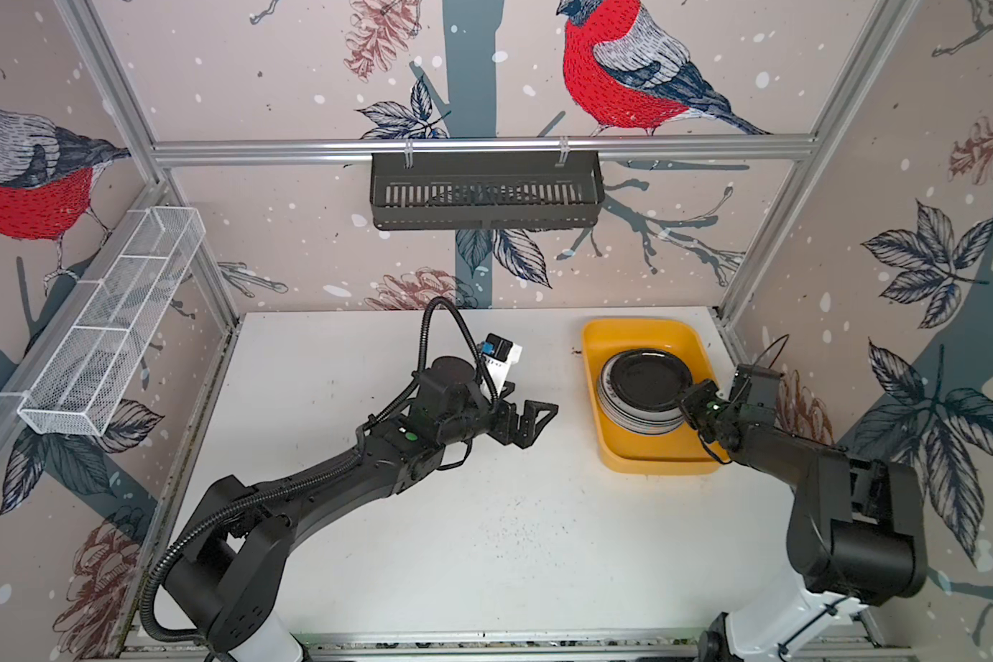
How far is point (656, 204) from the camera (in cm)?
106.1
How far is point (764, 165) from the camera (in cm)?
98.4
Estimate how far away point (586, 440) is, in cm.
101.9
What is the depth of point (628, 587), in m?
0.870
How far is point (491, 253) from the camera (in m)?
1.158
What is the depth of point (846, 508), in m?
0.492
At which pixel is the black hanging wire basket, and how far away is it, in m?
(523, 194), 1.068 m
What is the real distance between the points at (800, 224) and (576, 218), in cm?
46.6
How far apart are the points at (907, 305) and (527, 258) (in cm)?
65.8
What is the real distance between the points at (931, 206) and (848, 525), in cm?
51.7
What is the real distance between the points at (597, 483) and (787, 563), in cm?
43.3
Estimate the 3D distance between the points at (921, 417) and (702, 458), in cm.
29.1
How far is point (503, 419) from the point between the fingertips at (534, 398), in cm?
10.6
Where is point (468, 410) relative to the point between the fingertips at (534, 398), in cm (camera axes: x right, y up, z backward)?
-10.6, -0.9, 10.0
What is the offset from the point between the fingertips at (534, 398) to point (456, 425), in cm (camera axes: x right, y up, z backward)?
-12.2, -2.6, 11.7
